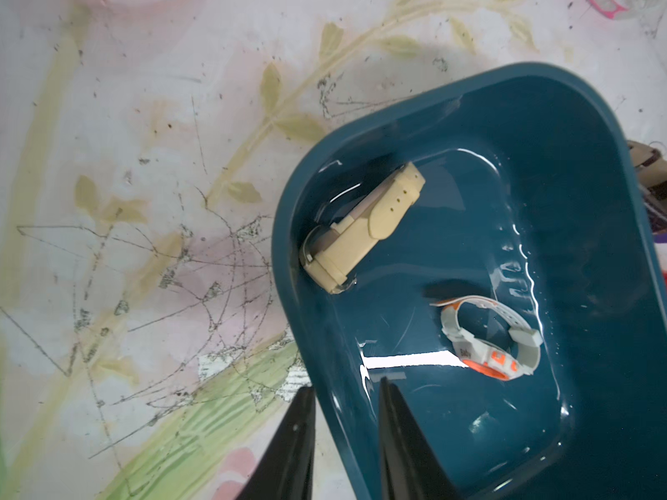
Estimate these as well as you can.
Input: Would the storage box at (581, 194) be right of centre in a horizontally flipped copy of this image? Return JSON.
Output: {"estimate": "no"}
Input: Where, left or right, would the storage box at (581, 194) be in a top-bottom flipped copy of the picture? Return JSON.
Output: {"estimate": "right"}
